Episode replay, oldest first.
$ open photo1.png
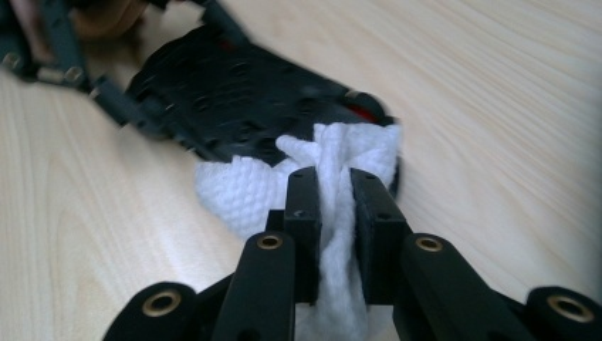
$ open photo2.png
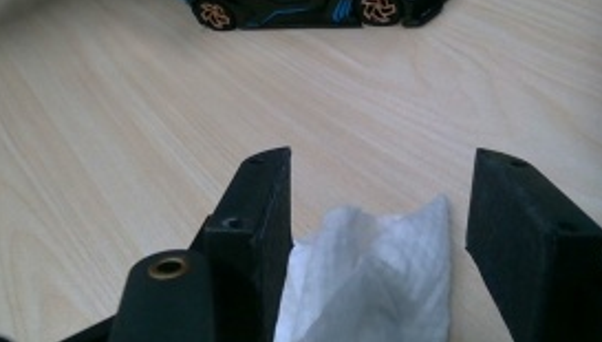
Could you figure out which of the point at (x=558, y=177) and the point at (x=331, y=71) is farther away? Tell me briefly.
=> I think the point at (x=331, y=71).
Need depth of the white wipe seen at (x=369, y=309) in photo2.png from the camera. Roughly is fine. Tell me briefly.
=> Estimated at 145 mm.
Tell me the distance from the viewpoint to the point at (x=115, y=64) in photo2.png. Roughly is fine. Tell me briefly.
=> About 274 mm from the camera.
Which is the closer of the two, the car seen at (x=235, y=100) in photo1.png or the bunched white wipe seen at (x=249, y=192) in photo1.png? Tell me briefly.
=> That would be the bunched white wipe.
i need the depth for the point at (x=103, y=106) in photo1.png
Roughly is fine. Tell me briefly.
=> I'd say 153 mm.
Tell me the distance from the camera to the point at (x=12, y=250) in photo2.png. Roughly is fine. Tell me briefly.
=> Roughly 212 mm from the viewpoint.
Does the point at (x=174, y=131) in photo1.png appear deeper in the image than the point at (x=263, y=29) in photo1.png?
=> no
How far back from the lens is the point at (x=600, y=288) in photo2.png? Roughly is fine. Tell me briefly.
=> Roughly 66 mm from the viewpoint.
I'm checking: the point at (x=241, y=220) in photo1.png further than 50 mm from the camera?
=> yes
